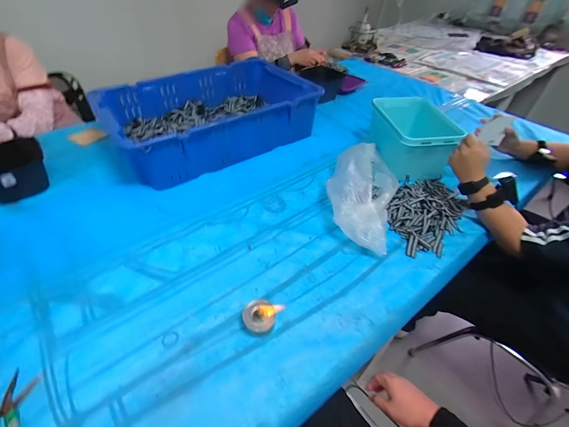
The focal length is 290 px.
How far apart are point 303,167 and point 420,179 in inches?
13.62

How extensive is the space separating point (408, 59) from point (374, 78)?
240 millimetres

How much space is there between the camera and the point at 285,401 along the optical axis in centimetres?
46.7

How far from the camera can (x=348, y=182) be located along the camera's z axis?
0.709 meters

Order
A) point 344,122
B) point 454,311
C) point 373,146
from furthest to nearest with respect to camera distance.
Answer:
point 344,122, point 454,311, point 373,146

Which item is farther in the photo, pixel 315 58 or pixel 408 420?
pixel 315 58

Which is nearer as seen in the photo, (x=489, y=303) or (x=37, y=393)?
(x=37, y=393)

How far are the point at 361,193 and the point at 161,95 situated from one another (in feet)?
2.644

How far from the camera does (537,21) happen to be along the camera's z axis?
1.542 m

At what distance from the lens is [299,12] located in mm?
2035

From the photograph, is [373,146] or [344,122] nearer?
[373,146]

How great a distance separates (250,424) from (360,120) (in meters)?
0.949

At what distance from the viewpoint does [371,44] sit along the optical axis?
1608mm

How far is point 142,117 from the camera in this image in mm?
1021

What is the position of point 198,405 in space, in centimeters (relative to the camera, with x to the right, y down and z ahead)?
(-13.6, 30.6, 45.8)

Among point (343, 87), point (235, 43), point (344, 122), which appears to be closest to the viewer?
point (344, 122)

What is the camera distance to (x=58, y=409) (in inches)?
17.54

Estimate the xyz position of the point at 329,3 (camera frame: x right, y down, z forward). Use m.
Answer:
(0.283, -1.328, 1.817)

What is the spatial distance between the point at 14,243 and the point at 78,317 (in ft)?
0.941

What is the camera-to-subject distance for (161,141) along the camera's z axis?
71.6 centimetres

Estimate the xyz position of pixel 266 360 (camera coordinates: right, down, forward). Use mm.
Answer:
(-33, 261, 513)

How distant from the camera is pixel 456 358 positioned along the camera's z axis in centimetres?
108.0

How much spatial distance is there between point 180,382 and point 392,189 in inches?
25.51
